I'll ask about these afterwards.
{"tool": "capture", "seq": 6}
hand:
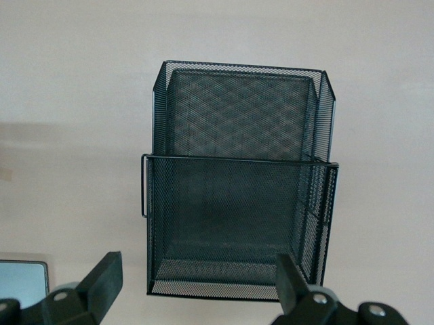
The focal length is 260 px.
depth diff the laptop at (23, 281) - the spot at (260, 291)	14 centimeters.
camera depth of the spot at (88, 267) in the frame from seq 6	52 centimeters.
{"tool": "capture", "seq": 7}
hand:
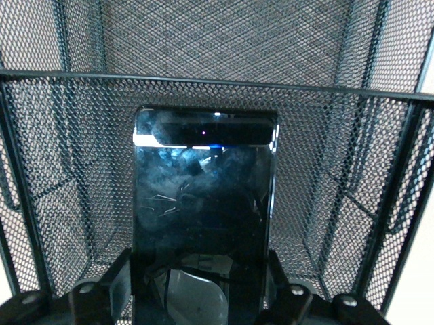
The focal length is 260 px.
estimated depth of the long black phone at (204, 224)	14 centimeters.
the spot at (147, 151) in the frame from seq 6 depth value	48 centimeters.
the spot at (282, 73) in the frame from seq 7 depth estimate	26 centimeters.
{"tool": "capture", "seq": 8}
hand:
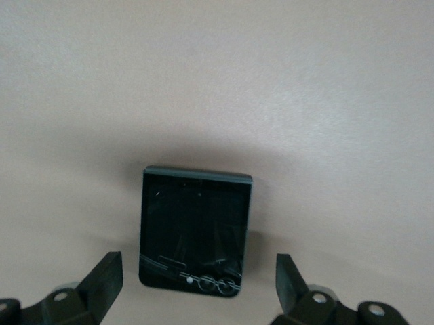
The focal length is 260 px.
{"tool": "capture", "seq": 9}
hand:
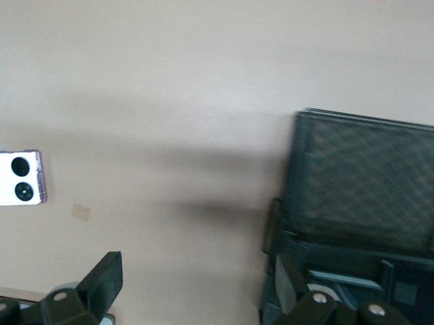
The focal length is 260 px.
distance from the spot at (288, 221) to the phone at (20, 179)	41 centimeters.
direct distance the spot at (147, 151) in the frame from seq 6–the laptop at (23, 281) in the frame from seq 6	37 centimeters.
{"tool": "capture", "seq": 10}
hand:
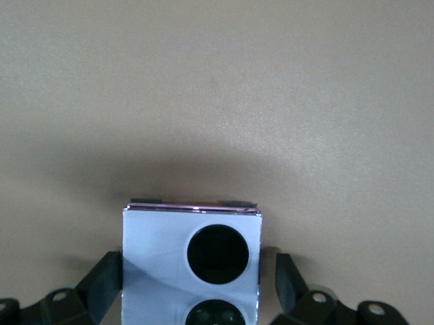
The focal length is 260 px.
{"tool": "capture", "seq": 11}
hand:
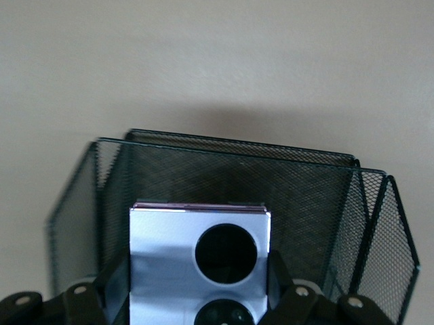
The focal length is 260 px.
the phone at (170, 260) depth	14 centimeters.
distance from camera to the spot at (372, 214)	23 centimeters.
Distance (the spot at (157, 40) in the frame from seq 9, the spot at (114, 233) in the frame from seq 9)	31 centimeters.
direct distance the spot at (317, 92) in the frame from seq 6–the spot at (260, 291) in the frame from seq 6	32 centimeters.
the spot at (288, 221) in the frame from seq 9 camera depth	31 centimeters.
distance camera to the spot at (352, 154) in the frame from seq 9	38 centimeters.
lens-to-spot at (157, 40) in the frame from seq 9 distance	38 centimeters.
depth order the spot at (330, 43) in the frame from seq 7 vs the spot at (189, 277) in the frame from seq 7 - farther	The spot at (330, 43) in the frame from seq 7.
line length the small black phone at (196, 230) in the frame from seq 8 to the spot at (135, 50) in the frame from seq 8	13 centimeters.
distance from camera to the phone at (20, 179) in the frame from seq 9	41 centimeters.
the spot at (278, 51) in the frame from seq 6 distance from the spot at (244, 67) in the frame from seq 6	7 centimeters.
